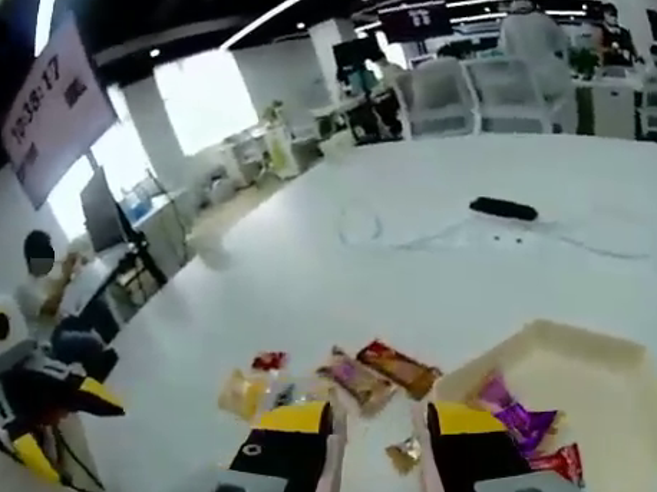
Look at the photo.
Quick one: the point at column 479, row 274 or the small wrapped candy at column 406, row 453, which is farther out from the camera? The point at column 479, row 274 is further.
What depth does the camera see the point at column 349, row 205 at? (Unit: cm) Looks like 66.0 cm.
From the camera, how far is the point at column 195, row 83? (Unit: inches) About 171.2 in from the camera.
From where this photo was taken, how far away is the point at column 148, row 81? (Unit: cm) About 377.9 cm from the camera.
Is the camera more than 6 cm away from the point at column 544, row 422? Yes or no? yes
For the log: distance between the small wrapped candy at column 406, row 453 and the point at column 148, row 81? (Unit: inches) Best guess: 217.2 in.
